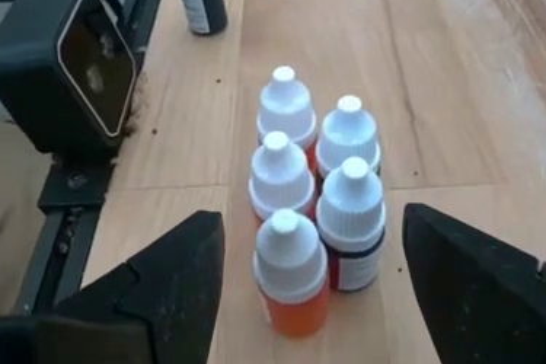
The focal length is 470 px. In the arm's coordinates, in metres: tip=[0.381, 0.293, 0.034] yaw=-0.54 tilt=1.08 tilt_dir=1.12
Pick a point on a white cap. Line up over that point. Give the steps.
White cap: pixel (289, 261)
Going straight down, the gripper lands at: (317, 229)
Gap right in the image ≈ -0.007 m
Gap up in the image ≈ -0.009 m
Image right, in the arm's axes = (cos(yaw), sin(yaw)) = (cos(-0.54), sin(-0.54)) = (0.858, -0.514)
Image up, in the arm's axes = (-sin(yaw), cos(yaw)) = (0.514, 0.858)
Move = gap right × image right + gap up × image up = -0.007 × (0.858, -0.514) + (-0.009) × (0.514, 0.858) = (-0.011, -0.004) m
Goal = tip + move = (0.381, 0.293) + (-0.011, -0.004) = (0.370, 0.289) m
Distance to move = √((-0.011)² + (-0.004)²) = 0.012 m
Lined up already (within 0.02 m)? 0.012 < 0.02, so yes
